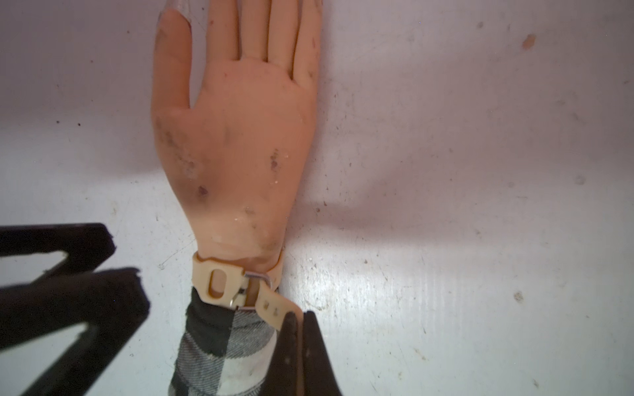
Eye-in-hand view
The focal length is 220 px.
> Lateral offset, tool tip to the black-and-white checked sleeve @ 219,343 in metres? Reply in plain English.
0.049 meters left, more or less.
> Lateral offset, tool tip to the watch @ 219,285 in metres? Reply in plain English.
0.051 meters left, more or less.
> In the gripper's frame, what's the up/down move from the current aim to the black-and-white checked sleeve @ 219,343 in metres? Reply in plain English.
Estimate: 0.032 meters down.
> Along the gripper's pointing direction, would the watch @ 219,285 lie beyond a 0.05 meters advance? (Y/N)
N
